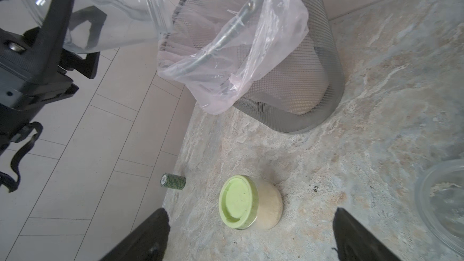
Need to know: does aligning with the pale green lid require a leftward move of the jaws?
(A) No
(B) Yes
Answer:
B
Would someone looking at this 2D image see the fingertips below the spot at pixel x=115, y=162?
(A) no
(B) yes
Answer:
B
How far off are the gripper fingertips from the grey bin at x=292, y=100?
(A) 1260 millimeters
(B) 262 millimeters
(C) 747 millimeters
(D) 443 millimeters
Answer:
B
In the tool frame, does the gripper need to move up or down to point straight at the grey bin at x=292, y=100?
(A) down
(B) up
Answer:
A
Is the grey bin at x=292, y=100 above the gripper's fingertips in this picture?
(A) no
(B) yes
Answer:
B
